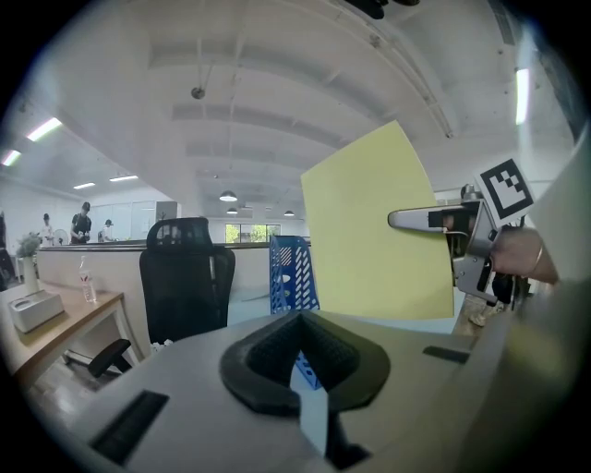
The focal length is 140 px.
Please report how much more distance separates the camera from the folder near 375,232 than from the spot at 410,229. Answer in a sentence. Answer: It's 3.7 cm deeper.
Depth to the spot at 271,269, please. Tell me briefly. Answer: 38.9 cm.
How far is the file holder near 291,272 from me, looking through this camera? Answer in a sentence. Answer: I'd estimate 43.8 cm.
does the spot at 296,246 sit further than 56 cm away from the lens Answer: no
Which is nearer to us in this shot, the spot at 247,118 or the spot at 345,311? Answer in a sentence. Answer: That would be the spot at 345,311.
Camera-to-spot at 416,204 range? Tell me briefly. Answer: Around 15.8 cm.
Tell me how far into the scene the spot at 331,187 sits, measured from the camera. Tell me briefly. Answer: Depth: 26.5 cm.
